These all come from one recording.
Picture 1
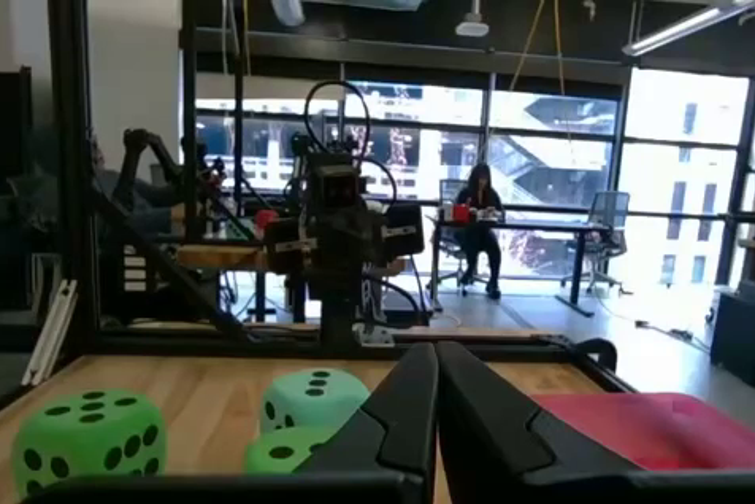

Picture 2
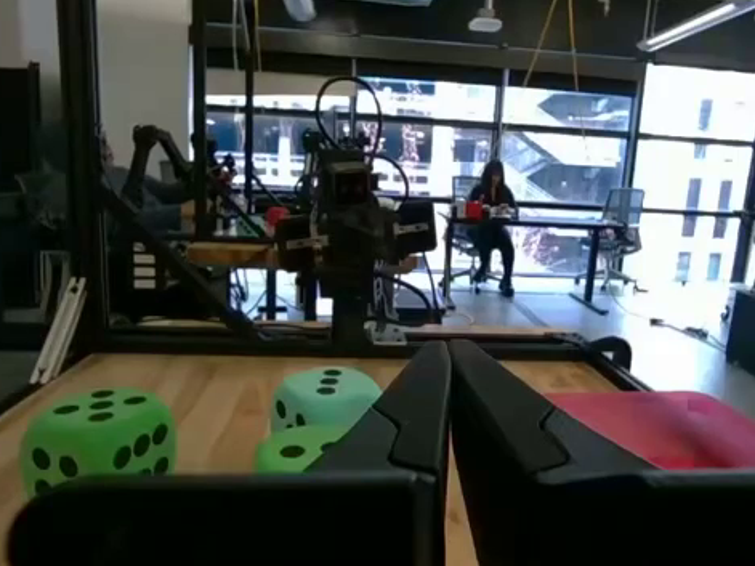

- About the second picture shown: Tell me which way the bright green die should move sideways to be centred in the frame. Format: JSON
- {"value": "right"}
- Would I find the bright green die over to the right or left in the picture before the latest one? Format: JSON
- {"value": "left"}
